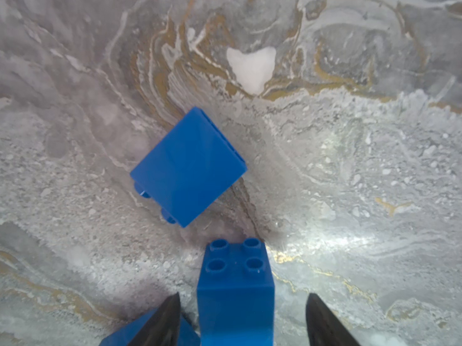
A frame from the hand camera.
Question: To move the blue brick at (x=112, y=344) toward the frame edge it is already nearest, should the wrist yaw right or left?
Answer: Right

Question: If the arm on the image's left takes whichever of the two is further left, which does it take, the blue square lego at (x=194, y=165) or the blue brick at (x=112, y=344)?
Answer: The blue brick

